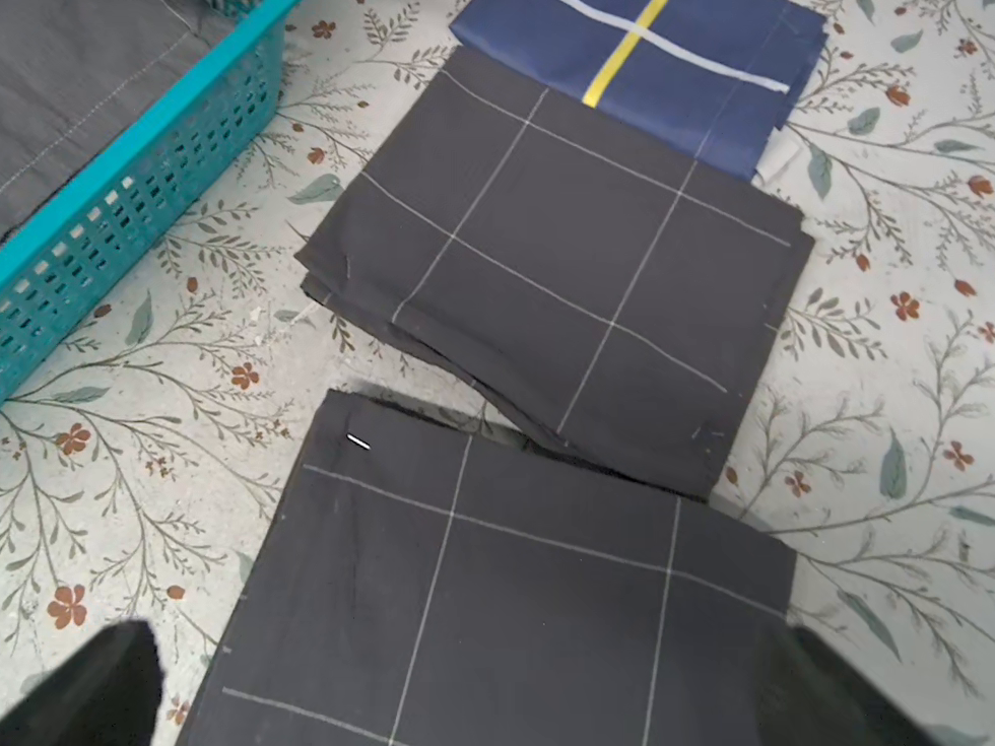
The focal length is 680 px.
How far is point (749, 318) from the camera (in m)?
0.359
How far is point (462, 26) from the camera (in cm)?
44.6
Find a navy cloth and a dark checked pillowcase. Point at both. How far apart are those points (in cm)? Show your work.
Navy cloth: at (708, 113), depth ≈ 41.2 cm
Dark checked pillowcase: at (531, 248), depth ≈ 37.6 cm
Difference in the image plane ≈ 13.5 cm
Depth difference = 41.2 − 37.6 = 3.6 cm
Total distance = √(difference in the image plane² + depth difference²) = √(13.5² + 3.6²) = 14.0 cm
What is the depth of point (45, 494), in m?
0.334
